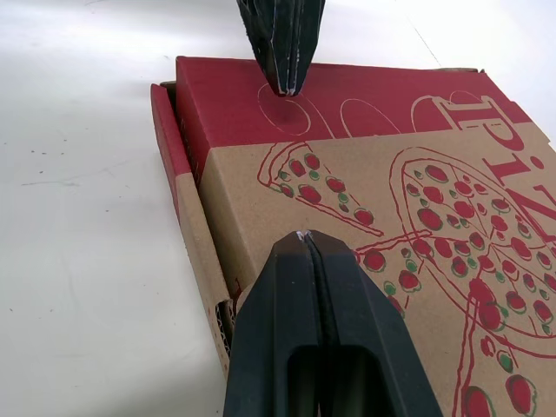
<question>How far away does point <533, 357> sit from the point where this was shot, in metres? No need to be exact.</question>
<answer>0.12 metres</answer>
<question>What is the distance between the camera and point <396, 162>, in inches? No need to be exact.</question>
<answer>6 inches</answer>
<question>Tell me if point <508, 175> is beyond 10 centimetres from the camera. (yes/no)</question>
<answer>Yes</answer>
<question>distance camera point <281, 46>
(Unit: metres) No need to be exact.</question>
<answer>0.11 metres</answer>
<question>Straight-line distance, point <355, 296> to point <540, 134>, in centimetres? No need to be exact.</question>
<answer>21 centimetres</answer>
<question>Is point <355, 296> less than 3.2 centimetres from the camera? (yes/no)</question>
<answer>No</answer>
